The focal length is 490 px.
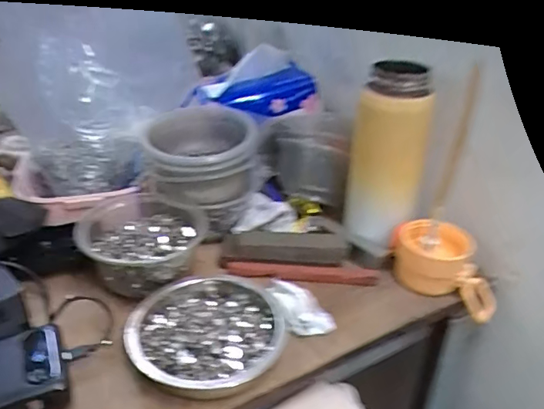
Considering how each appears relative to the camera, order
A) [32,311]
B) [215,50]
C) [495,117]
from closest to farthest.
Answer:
[495,117] < [32,311] < [215,50]

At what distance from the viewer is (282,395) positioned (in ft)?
1.283

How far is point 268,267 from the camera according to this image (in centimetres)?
48.7

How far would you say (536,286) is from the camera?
491 mm

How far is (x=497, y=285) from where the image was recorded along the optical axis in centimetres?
49.2

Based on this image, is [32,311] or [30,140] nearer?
[32,311]

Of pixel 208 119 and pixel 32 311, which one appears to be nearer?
pixel 32 311

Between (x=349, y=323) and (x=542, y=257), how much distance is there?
206 millimetres

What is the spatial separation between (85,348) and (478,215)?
14.22 inches

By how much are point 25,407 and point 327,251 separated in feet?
0.950

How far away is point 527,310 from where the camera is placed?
0.502 m

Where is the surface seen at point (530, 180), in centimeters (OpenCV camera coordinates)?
(23.2, -2.1, 43.9)

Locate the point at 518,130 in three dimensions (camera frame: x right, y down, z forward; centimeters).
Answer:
(20.5, -6.1, 40.7)

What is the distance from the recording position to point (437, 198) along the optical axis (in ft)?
1.484

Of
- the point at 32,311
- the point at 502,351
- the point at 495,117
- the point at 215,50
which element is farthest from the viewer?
the point at 215,50

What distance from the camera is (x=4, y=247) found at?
472mm

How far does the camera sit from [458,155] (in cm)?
41.4

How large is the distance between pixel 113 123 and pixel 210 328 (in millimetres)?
298

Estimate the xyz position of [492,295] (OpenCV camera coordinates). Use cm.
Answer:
(21.7, 8.9, 48.2)

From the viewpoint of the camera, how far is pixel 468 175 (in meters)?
0.427

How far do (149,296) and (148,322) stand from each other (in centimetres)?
2.6

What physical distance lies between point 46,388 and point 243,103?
356 millimetres
